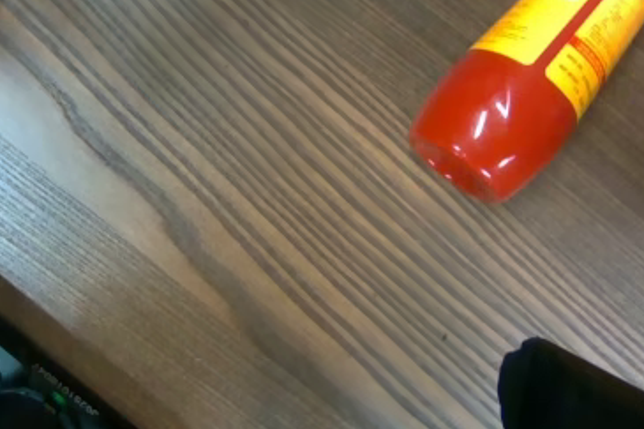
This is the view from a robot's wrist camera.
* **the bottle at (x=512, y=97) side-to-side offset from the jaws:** 119 millimeters to the right
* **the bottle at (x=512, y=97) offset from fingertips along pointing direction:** 168 millimeters
